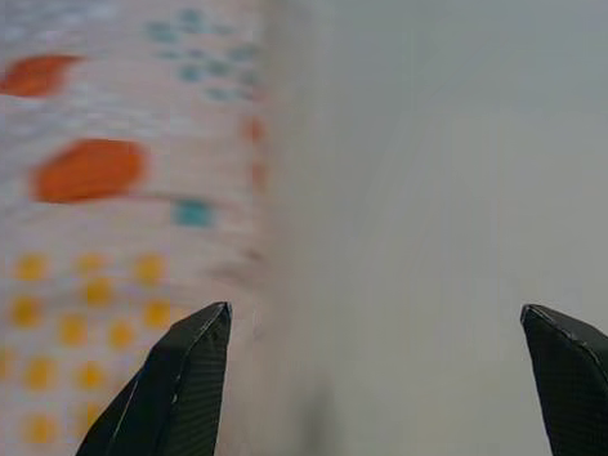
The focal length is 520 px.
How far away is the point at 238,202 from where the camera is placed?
0.333m

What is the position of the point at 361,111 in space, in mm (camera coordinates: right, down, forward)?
(48, -97, 438)

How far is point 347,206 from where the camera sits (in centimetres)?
38.5

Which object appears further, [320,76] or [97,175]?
[320,76]

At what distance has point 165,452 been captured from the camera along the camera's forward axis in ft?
0.236

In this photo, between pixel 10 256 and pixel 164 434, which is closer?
pixel 164 434

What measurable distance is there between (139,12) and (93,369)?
271 mm

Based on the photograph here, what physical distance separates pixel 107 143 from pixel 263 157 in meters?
0.122

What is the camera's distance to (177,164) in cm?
31.6

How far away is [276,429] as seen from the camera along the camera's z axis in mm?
298

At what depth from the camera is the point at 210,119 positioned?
0.353 m

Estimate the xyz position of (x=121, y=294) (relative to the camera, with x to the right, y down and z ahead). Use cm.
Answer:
(-8.9, 3.3, 26.0)

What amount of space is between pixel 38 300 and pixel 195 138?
0.442 feet

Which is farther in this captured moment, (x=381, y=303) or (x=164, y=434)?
(x=381, y=303)

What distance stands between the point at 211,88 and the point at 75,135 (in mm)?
100

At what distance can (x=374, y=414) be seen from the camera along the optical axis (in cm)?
29.9

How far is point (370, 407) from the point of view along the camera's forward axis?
0.988 ft
